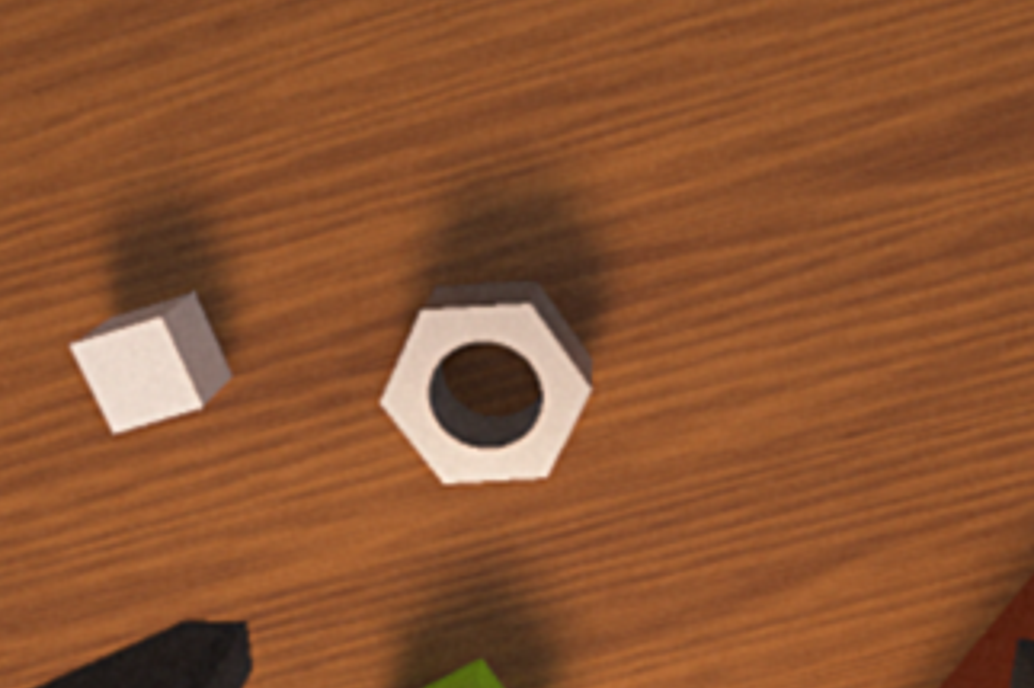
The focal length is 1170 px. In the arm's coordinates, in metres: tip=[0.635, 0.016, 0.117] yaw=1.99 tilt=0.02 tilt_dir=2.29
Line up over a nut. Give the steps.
Nut: at (465, 430)
Where the gripper would land: (626, 382)
Error right in the picture ≈ -0.035 m
Error up in the picture ≈ -0.007 m
Picture right, in the arm's axes = (cos(yaw), sin(yaw)) = (cos(1.99), sin(1.99)) = (-0.407, 0.913)
Picture up, in the arm's axes = (-sin(yaw), cos(yaw)) = (-0.913, -0.407)
Move = error right · picture right + error up · picture up = -0.035 · (-0.407, 0.913) + (-0.007) · (-0.913, -0.407) = (0.021, -0.029) m
Target = tip + move = (0.635, 0.016) + (0.021, -0.029) = (0.656, -0.013) m
Distance to move = √(0.021² + (-0.029)²) = 0.036 m
Lined up to begin with (within 0.02 m)? 0.036 ≥ 0.02, so no
